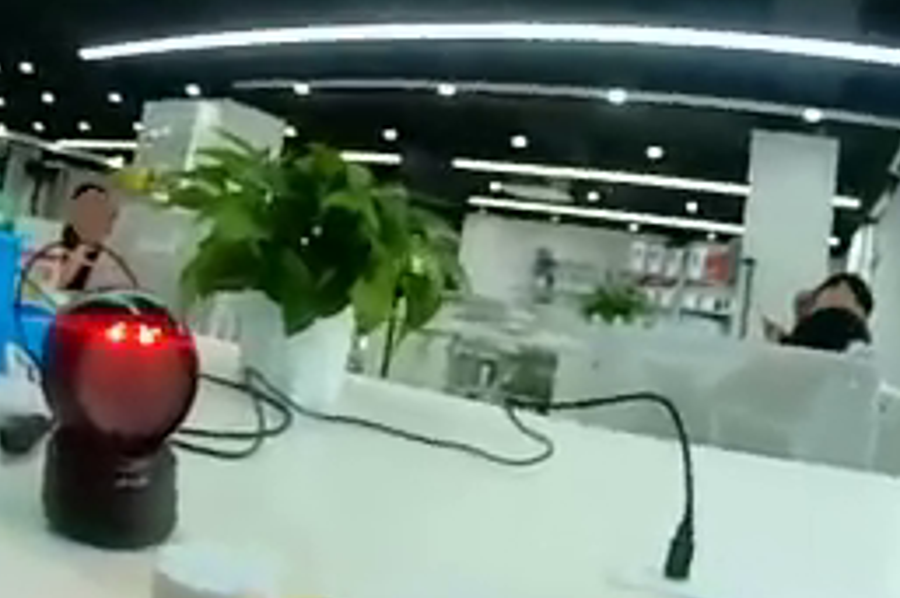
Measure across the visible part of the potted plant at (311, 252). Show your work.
Physical size ≈ 27.6 cm
Endpoints: (218, 148), (376, 326)
Apparent size = √((376 − 218)² + (326 − 148)²) = 238 px
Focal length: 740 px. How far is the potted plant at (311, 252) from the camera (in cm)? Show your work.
Distance = focal length × physical size / apparent size = 740 × 27.6 / 238 = 85.8 cm
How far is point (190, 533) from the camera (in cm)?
39.6
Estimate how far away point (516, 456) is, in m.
0.759
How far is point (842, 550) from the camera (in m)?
0.517
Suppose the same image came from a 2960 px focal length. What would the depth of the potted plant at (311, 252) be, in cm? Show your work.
Distance = focal length × physical size / apparent size = 2960 × 27.6 / 238 = 343.3 cm
